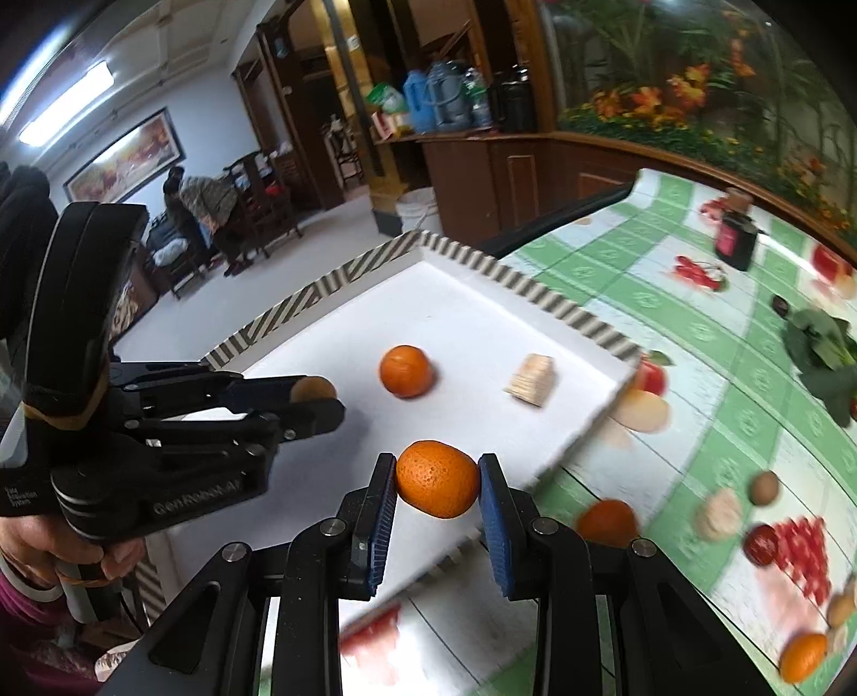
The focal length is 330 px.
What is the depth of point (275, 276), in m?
2.22
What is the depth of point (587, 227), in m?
0.33
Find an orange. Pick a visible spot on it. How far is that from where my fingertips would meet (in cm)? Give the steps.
Where the fingertips would meet: pixel (433, 471), depth ≈ 12.9 cm
Orange: pixel (438, 478), depth ≈ 10.4 cm
Forward = object depth - fingertip depth = 10.4 - 12.9 = -2.5 cm
Right of the fingertips ≈ 0.1 cm
Down from the fingertips ≈ -0.5 cm
Straight-line distance = √(forward² + right² + down²) = √((-2.5)² + 0.1² + (-0.5)²) = 2.6 cm
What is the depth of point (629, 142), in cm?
75.9
